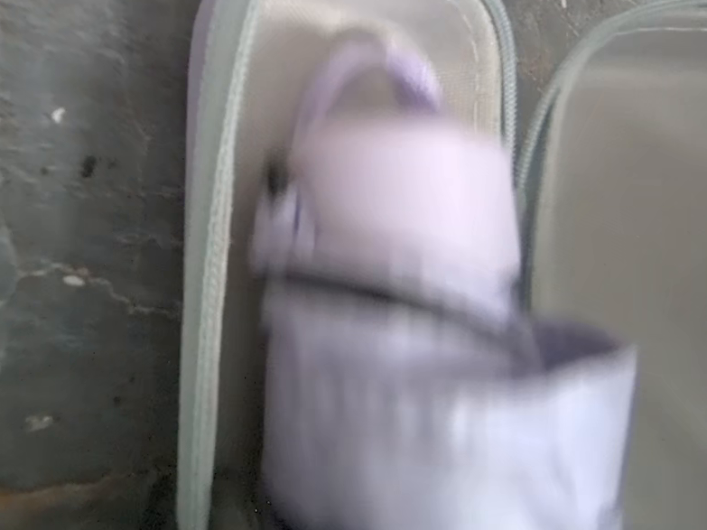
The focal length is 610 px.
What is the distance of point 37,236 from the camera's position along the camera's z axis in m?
0.075

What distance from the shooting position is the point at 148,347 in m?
0.093

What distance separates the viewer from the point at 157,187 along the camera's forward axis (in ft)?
0.295

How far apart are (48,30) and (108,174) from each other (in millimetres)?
21

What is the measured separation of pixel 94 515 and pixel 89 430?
0.042 ft

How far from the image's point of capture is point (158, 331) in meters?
0.094

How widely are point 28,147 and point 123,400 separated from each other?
1.56 inches

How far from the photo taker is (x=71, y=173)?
0.078 metres

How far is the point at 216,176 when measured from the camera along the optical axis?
0.260 feet

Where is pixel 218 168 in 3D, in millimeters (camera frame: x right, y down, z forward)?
(-18, -12, 79)

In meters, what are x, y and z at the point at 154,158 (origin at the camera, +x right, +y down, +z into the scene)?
(-0.030, -0.015, 0.089)

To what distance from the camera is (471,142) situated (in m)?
0.094

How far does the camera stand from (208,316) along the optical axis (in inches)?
3.08

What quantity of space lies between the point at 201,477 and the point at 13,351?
0.096 ft
